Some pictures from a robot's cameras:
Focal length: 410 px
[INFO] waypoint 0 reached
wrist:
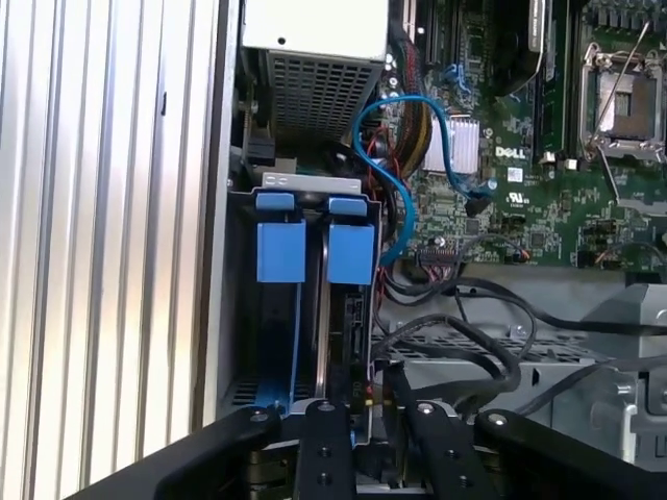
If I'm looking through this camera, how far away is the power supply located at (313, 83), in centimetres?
Approx. 20.3 cm.
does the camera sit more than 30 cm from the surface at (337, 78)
No.
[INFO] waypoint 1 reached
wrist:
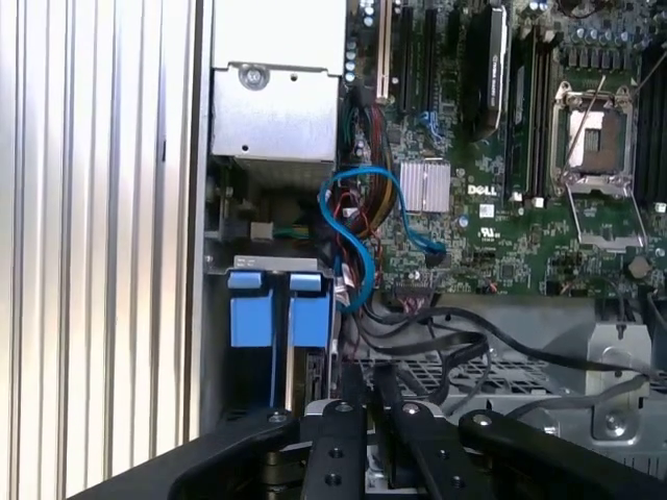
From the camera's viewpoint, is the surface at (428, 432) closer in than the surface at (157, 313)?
Yes.
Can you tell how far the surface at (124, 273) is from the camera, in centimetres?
Approx. 35.5 cm.
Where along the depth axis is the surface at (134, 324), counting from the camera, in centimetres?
Approx. 35.8 cm.
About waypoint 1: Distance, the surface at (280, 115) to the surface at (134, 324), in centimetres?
Approx. 24.7 cm.
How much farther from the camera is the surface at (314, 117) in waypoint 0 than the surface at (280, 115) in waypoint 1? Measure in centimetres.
4.6 cm.
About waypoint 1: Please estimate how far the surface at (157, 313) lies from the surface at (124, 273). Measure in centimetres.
Approx. 4.4 cm.
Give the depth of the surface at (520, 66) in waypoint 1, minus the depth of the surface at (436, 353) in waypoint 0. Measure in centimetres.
9.3 cm.
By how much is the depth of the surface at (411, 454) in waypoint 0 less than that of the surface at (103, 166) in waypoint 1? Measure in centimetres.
25.6 cm.
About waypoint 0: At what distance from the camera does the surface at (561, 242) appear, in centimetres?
Approx. 35.0 cm.
